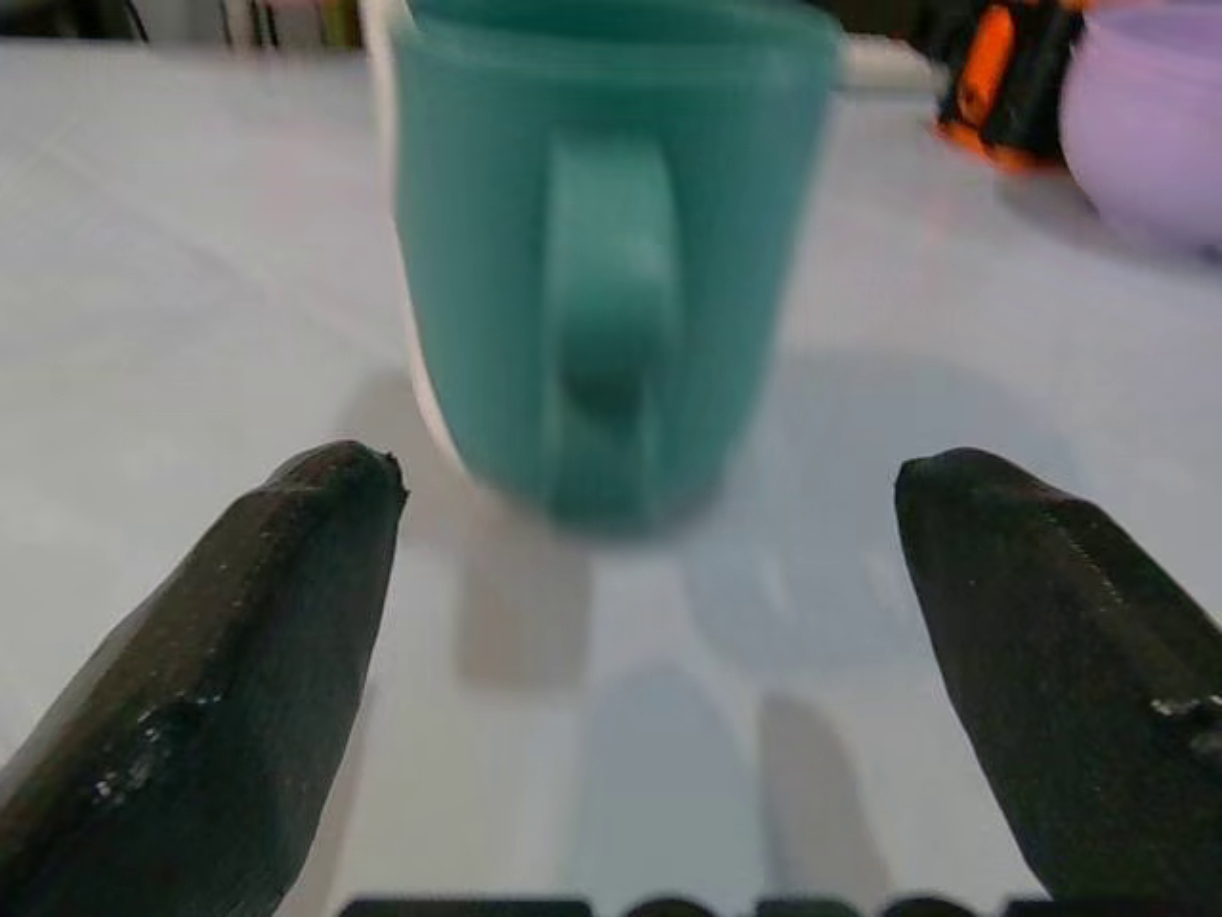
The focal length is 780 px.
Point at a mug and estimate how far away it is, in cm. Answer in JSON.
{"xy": [604, 157], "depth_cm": 10.7}
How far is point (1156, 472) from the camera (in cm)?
20.5
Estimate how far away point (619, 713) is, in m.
0.14
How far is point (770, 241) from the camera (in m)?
0.13
